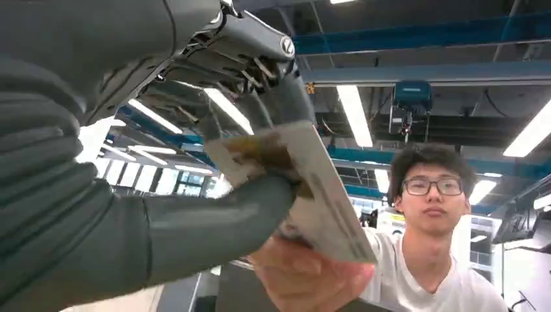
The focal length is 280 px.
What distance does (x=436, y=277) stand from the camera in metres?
0.549

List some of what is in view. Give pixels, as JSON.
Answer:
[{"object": "card", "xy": [306, 189]}]

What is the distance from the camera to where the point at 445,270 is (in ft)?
1.807
